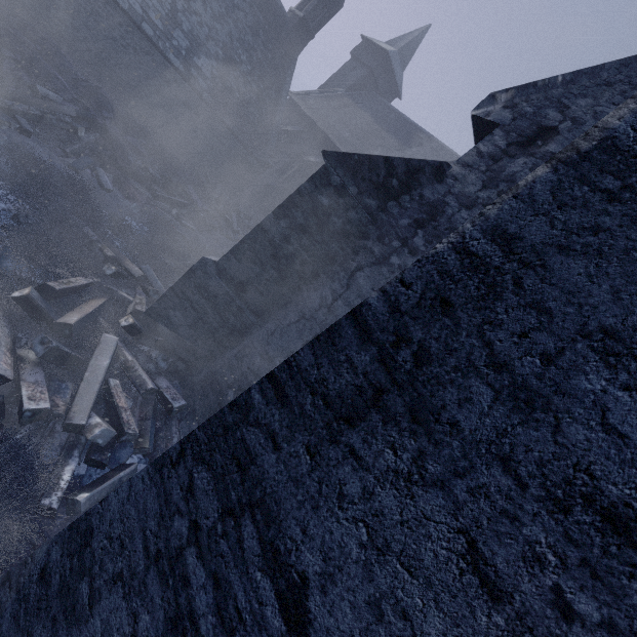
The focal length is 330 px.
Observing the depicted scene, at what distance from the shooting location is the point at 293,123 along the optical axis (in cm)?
2555

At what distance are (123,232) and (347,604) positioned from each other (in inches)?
330

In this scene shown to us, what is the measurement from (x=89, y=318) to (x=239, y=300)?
2255 millimetres

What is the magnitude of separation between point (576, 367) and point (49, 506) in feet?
15.2

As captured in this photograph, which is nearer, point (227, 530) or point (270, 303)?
point (227, 530)

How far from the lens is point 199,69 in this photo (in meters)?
14.7

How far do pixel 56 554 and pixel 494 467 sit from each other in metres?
2.94

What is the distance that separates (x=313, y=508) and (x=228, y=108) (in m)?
18.5

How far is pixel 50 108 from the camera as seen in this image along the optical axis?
26.3ft

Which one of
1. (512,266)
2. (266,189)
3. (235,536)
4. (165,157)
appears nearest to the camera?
(512,266)

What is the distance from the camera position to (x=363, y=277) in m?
4.81

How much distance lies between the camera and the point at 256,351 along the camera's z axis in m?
5.34

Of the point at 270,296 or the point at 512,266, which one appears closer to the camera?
the point at 512,266

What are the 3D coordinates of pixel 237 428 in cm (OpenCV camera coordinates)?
(-47, 64, 192)

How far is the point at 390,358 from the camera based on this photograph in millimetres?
1610

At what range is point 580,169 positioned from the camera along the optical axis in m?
1.46

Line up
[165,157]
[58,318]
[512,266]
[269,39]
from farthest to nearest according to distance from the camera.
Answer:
[269,39], [165,157], [58,318], [512,266]

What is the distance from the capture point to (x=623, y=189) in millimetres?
1357

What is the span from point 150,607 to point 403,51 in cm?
3677

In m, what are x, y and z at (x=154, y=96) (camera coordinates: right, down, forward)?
(-7.18, -9.70, 14.40)

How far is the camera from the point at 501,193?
421 centimetres

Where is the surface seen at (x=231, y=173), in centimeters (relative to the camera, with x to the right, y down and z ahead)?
(-481, -798, 1812)
